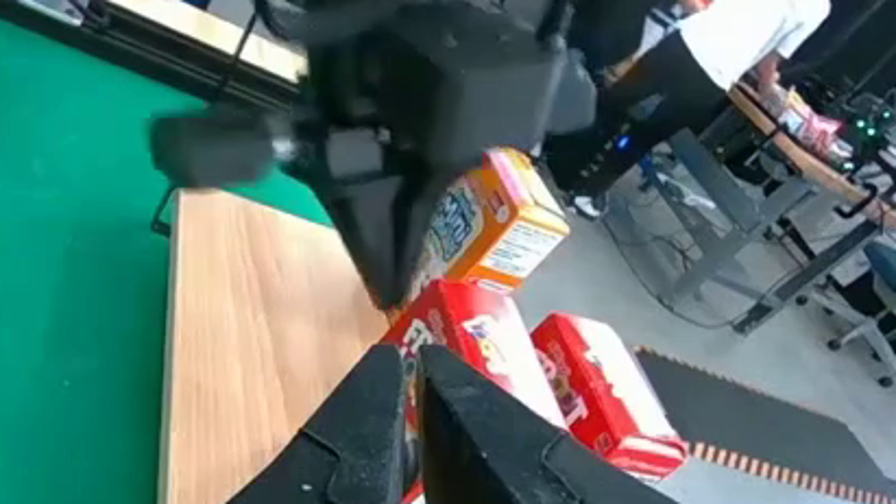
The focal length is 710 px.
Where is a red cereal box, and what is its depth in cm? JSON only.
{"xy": [613, 411], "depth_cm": 28.5}
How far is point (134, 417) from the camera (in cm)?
36.1
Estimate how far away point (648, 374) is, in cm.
260.9
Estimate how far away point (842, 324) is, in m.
4.036
